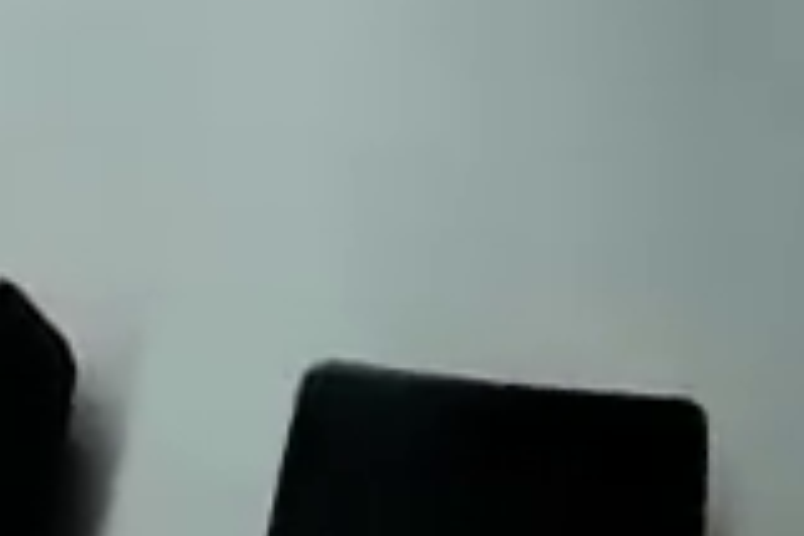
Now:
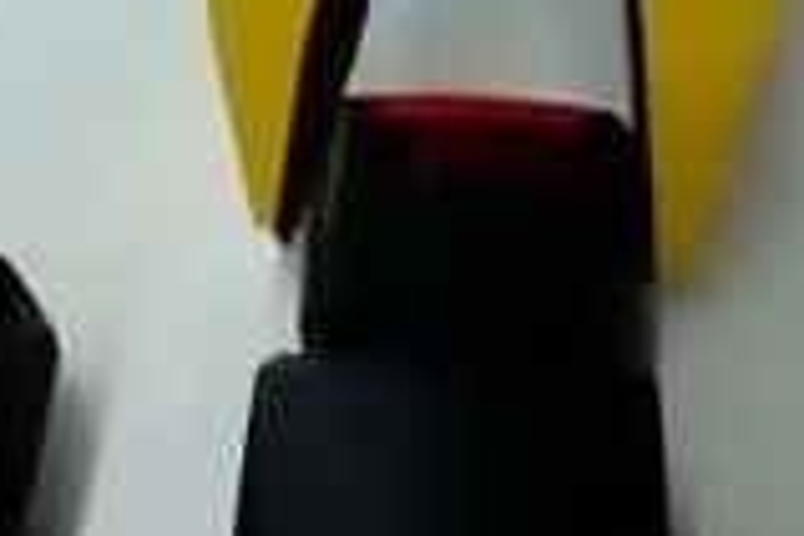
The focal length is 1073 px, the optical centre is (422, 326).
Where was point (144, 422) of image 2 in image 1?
[162, 443]
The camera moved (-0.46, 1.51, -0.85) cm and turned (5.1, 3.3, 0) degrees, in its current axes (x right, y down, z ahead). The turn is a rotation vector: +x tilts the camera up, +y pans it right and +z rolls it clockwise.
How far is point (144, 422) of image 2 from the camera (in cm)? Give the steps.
In image 1: (162, 443)
Lens distortion: too large to triangulate
Depth by eye ≈ 16.0 cm
